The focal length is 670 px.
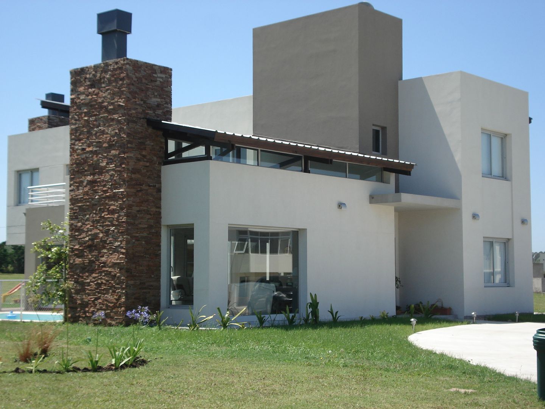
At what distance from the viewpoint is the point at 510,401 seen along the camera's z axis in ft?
26.4

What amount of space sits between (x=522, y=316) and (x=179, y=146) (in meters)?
12.2

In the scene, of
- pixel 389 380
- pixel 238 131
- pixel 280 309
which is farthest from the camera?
pixel 238 131

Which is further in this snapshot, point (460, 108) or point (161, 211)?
point (460, 108)

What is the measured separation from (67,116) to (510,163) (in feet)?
70.6

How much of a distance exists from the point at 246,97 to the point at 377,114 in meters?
5.90

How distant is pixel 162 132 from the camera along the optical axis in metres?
17.0

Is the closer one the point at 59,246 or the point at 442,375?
the point at 442,375

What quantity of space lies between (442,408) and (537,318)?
14.6 metres

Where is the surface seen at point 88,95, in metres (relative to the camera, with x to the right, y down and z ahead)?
(-4.75, -2.82, 17.22)

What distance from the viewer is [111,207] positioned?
1648 cm

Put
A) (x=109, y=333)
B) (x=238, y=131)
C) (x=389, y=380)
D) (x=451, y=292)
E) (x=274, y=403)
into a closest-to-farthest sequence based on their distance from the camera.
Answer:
(x=274, y=403) < (x=389, y=380) < (x=109, y=333) < (x=451, y=292) < (x=238, y=131)

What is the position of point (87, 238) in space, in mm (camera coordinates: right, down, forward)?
(-4716, 853, 16969)

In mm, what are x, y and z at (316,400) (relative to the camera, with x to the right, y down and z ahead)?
(528, 2371, 8055)

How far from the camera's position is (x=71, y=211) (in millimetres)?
17406

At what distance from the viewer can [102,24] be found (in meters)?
18.4

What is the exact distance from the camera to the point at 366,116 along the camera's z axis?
866 inches

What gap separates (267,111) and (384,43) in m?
4.79

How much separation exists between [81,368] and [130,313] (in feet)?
11.9

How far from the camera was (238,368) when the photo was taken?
10.1 m

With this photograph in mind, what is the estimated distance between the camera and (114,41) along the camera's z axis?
58.8 feet

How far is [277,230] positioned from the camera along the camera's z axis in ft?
57.6

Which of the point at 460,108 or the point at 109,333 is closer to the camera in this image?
the point at 109,333
